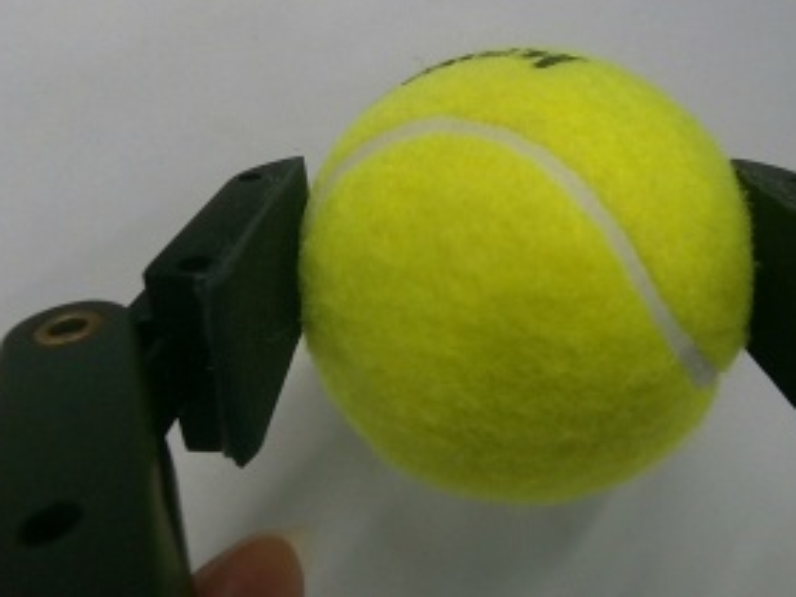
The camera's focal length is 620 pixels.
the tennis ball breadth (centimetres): 6.8
